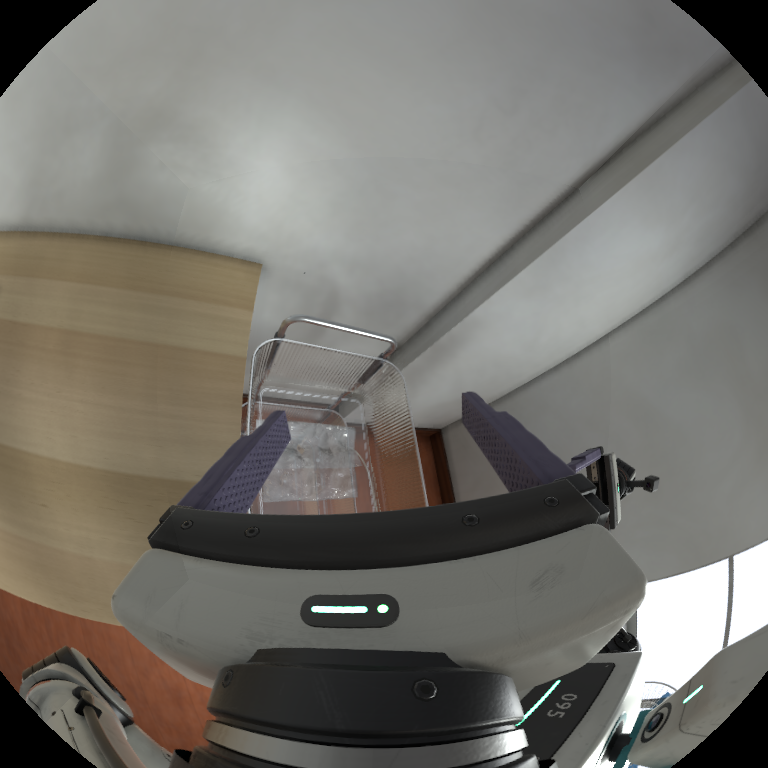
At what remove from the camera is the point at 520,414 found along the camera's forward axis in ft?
3.777

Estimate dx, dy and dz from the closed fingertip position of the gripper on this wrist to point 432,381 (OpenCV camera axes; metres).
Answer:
(0.177, -0.033, 0.794)

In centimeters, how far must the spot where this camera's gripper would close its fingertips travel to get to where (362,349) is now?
71.5

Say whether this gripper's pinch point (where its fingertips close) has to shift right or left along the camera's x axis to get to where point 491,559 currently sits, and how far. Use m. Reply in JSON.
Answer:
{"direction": "right", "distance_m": 0.031}

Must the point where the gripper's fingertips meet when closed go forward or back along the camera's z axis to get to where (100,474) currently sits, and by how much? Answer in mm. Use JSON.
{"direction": "forward", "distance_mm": 27}

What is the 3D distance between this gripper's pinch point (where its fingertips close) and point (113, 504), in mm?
364

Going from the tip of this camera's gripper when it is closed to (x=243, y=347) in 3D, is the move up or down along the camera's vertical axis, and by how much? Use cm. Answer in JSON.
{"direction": "up", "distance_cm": 8.5}

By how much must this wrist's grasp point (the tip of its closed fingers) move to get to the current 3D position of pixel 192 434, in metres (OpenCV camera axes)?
(-0.261, 0.047, 0.132)

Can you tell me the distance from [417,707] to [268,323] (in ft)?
2.614

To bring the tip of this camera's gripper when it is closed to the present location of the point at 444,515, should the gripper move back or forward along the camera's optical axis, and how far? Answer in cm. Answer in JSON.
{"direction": "back", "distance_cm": 13.7}

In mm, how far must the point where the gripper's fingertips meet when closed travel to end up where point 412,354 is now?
673

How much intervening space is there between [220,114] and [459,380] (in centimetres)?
101.6

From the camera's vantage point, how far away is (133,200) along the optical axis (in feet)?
1.026

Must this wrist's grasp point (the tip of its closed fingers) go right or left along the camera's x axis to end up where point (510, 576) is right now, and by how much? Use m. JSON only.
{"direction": "right", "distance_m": 0.033}

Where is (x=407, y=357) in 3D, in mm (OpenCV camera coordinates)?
(72, -81, 883)

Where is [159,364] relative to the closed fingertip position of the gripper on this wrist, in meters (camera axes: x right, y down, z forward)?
(-0.334, -0.054, 0.139)

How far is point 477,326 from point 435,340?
0.403ft

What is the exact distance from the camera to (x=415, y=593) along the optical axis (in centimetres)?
4.6

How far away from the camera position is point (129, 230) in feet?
1.186

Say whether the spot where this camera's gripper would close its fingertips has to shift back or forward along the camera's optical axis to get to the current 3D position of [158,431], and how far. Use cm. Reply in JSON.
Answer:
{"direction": "forward", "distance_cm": 10.3}
